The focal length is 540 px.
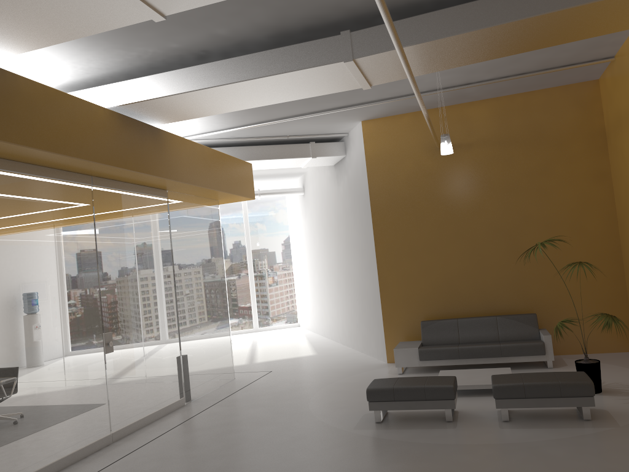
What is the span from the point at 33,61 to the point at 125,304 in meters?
3.12

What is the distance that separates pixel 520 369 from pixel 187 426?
16.4 feet

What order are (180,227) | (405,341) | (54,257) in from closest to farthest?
(54,257) → (180,227) → (405,341)

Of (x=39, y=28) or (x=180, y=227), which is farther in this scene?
(x=180, y=227)

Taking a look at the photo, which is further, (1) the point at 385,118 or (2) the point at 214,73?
(1) the point at 385,118

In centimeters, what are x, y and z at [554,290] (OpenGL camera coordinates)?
(403, -91, -916)

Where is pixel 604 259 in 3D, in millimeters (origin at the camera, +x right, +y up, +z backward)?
(4765, -378, -8944)

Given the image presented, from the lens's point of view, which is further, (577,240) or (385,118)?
(385,118)

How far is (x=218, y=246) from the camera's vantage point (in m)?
9.87

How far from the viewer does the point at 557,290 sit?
9.14 meters

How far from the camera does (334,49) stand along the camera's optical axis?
5817 millimetres

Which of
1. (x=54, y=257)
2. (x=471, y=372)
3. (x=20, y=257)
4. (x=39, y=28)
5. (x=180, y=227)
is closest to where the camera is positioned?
(x=39, y=28)

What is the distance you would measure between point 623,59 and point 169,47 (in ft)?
20.1

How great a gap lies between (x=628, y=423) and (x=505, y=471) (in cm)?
177

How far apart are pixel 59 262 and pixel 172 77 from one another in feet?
8.15

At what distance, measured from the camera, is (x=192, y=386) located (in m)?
8.49

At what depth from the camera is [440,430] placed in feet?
19.1

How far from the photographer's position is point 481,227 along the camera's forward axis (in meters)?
9.52

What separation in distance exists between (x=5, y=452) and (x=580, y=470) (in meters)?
5.17

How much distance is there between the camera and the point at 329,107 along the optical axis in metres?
9.13

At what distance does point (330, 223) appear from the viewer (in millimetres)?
12991

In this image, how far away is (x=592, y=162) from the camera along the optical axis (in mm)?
9038

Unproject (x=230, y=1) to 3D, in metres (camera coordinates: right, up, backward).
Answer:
(-0.82, 2.26, -5.26)
